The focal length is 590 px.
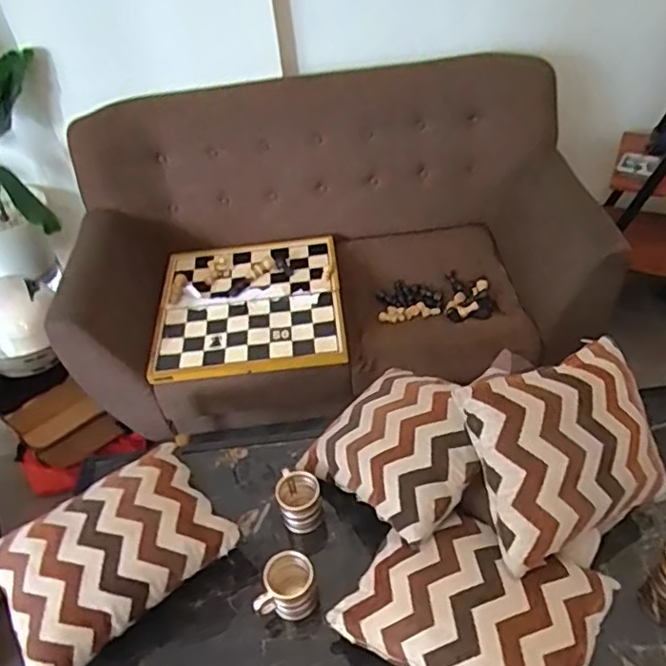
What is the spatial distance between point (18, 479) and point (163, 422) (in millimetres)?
779

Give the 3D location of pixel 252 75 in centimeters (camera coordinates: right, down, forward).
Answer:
(-26.1, -83.6, 190.9)

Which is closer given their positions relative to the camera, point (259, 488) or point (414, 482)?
point (414, 482)

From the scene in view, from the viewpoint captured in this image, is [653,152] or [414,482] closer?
[414,482]

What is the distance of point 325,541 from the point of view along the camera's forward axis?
1081 millimetres

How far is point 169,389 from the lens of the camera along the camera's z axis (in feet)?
4.877

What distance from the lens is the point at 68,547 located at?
93.5 cm

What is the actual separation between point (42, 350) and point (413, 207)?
43.93 inches

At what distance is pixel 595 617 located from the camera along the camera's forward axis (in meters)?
0.814

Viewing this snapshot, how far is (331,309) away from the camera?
5.075 feet

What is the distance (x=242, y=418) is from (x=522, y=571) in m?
0.898

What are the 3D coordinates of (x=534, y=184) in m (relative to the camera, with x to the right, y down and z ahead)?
(0.552, -0.408, 1.611)

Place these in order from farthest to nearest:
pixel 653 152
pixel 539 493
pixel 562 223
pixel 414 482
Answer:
pixel 653 152 → pixel 562 223 → pixel 414 482 → pixel 539 493

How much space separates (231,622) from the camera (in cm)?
96.3

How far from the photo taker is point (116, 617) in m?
0.894

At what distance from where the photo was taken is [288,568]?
3.192 ft

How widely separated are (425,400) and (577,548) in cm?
32.4

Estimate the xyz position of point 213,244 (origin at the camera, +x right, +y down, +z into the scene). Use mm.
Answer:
(-370, -273, 1821)

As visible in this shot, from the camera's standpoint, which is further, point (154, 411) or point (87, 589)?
point (154, 411)

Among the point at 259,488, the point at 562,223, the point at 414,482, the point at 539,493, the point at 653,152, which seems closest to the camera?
the point at 539,493

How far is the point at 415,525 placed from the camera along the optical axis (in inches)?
34.61

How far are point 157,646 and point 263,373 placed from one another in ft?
2.180

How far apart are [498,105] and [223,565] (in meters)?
1.303
